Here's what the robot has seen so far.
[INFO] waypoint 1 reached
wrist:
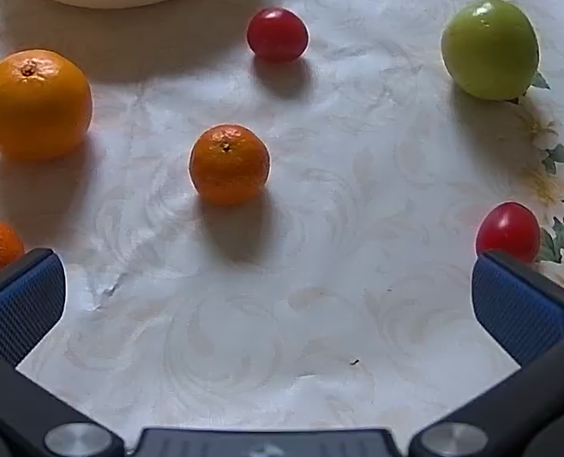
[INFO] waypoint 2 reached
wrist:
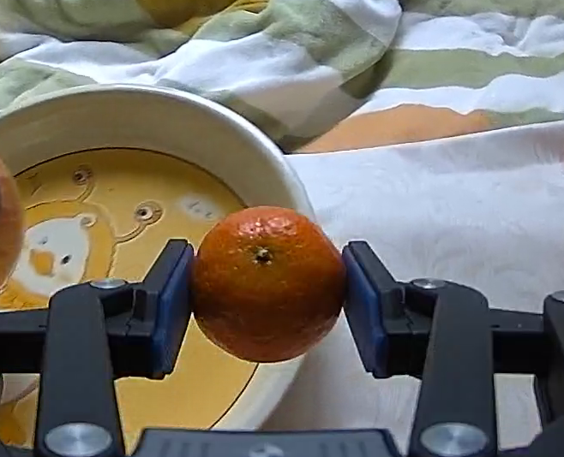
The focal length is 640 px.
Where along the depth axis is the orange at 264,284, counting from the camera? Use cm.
12.4 centimetres
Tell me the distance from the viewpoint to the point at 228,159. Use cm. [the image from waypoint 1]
28.0 centimetres
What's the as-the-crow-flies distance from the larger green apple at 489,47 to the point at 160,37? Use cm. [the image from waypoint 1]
18.4 centimetres
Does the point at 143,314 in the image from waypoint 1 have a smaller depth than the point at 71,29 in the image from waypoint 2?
Yes
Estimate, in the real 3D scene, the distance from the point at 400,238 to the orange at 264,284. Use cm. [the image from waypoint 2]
15.8 centimetres
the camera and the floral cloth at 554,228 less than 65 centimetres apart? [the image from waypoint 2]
Yes
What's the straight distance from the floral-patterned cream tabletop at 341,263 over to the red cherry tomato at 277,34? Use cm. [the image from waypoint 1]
12.9 centimetres
